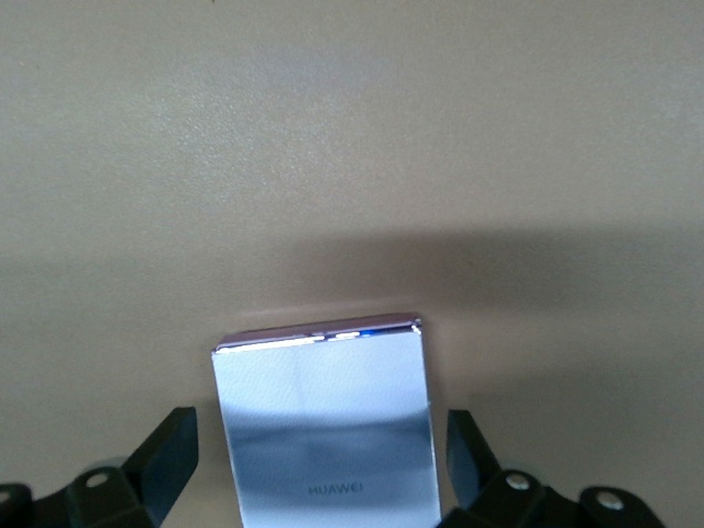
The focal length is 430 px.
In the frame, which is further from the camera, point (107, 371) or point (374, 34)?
point (107, 371)

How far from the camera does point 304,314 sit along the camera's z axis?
0.161 metres

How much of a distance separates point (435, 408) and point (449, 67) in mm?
124

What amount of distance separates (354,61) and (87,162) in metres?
0.107

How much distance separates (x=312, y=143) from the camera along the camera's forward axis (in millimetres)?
153

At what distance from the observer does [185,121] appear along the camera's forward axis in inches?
6.12

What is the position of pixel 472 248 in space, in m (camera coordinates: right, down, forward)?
(0.042, -0.006, 0.154)

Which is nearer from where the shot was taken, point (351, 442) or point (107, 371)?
point (351, 442)

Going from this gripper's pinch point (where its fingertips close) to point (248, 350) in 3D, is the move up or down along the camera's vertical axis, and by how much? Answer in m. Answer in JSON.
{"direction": "up", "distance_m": 0.031}

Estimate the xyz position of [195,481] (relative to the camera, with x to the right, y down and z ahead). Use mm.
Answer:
(-66, 89, 175)

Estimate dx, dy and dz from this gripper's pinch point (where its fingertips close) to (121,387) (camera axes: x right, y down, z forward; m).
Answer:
(-0.084, -0.010, 0.008)

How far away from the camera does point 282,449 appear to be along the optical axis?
0.149 metres

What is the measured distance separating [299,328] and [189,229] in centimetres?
5.6

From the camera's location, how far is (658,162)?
0.145 meters

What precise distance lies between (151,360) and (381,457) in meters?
0.097

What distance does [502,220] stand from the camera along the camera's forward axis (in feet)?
0.497

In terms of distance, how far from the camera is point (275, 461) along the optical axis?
150mm

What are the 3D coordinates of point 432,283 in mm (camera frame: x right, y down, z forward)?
(29, 6, 156)

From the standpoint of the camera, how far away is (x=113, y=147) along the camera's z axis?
15.8 cm

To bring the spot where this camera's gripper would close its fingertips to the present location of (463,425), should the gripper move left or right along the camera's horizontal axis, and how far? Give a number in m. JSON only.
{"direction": "right", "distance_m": 0.045}

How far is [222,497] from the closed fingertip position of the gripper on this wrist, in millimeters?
58

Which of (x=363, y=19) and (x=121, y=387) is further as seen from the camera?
(x=121, y=387)

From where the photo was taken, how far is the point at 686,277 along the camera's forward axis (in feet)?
0.490

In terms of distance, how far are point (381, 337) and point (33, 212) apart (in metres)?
0.143

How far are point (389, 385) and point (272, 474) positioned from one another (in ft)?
0.175
